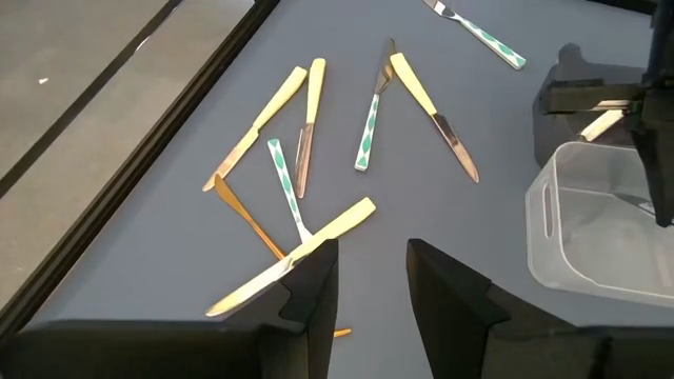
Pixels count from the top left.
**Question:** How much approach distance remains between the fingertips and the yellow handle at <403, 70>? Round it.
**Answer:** 0.42 metres forward.

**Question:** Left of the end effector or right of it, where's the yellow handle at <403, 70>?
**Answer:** I'm going with right.

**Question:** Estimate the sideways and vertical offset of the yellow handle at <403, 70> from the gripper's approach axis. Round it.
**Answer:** You'd move 0.08 metres right and 0.05 metres up.

